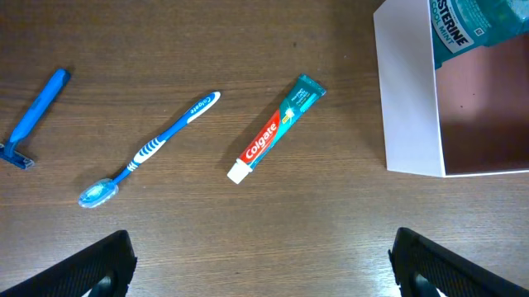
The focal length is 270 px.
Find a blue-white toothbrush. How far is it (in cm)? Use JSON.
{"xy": [102, 190], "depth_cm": 28.2}
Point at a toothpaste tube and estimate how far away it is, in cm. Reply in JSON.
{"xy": [307, 91], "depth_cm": 30.3}
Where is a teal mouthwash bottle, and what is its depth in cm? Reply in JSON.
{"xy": [473, 23], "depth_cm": 21.2}
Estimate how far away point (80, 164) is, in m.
0.293
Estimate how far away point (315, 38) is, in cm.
31.5
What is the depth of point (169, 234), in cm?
30.0
